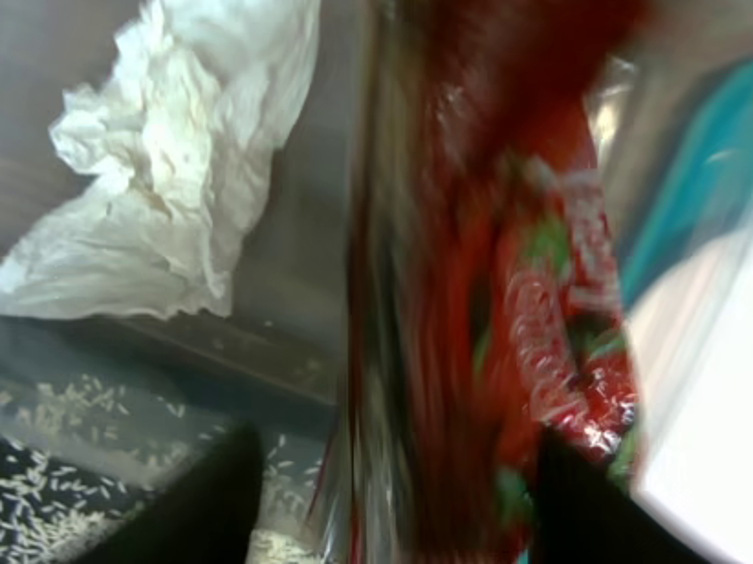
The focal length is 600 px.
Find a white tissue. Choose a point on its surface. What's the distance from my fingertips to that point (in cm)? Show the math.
Where the fingertips would meet: pixel (395, 446), depth ~ 9.5 cm
White tissue: pixel (173, 134), depth ~ 22.1 cm
Forward = object depth - fingertip depth = 22.1 - 9.5 = 12.6 cm
Right of the fingertips ~ -8.4 cm
Down from the fingertips ~ -7.2 cm
Total distance = sqrt(forward**2 + right**2 + down**2) = sqrt(12.6**2 + (-8.4)**2 + (-7.2)**2) = 16.8 cm
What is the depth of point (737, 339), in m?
0.258
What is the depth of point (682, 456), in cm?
26.9
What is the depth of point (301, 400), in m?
0.270
